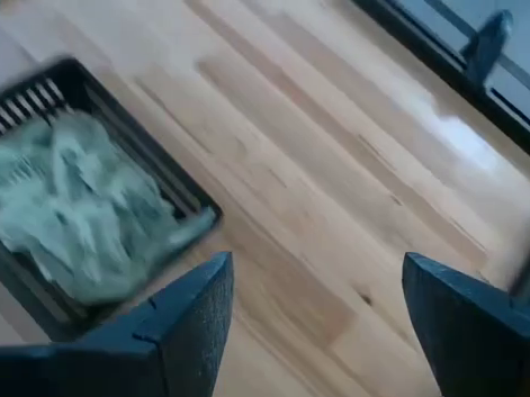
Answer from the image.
The in-plane displacement between the gripper axis and the black basket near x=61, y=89 amounts to 17 cm to the left and 4 cm up.
The remaining forward travel before the fingers are even with the black basket is 17 cm.
